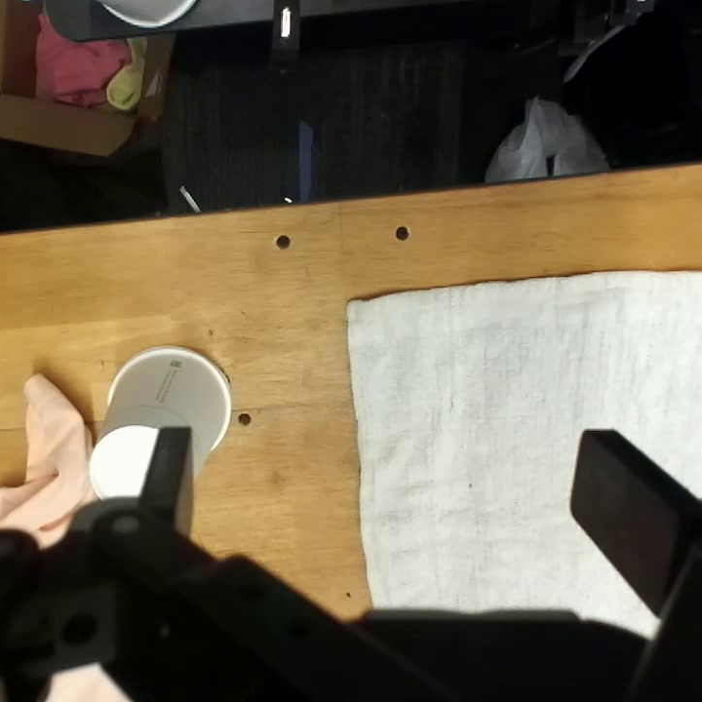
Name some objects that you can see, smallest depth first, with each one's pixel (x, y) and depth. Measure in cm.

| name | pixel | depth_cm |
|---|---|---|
| white paper cup | [158, 388] | 46.8 |
| clear plastic bag | [550, 140] | 119.2 |
| pink cloth | [76, 73] | 127.2 |

